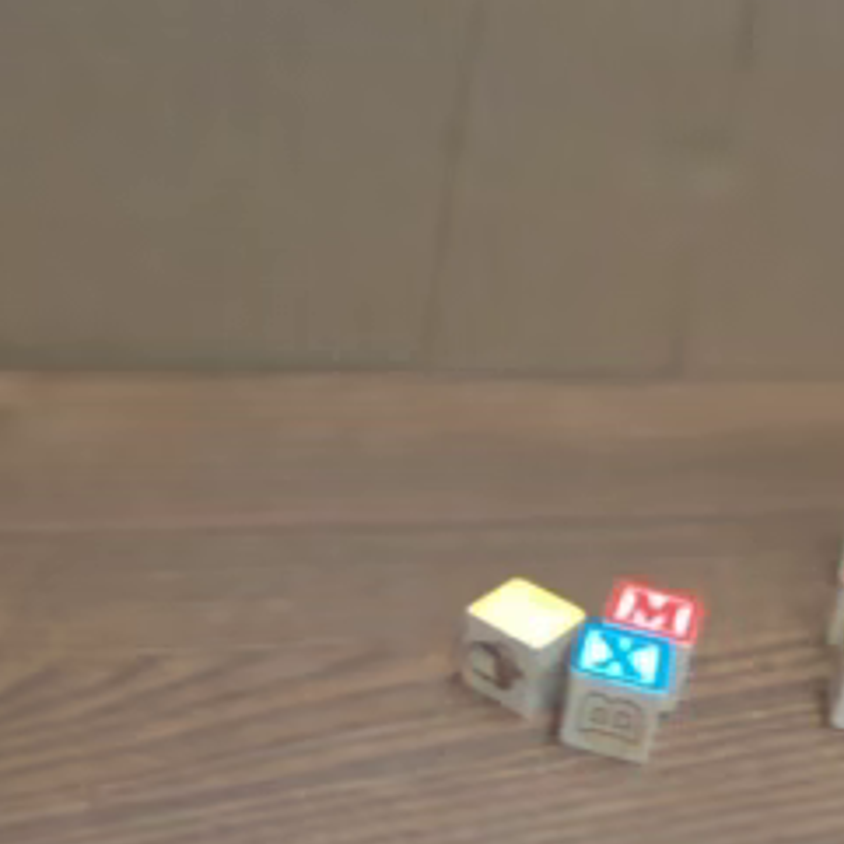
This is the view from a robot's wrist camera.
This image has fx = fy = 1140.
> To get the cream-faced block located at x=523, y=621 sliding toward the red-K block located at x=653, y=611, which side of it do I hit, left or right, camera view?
left
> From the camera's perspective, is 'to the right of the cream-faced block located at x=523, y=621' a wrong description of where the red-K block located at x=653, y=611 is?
no
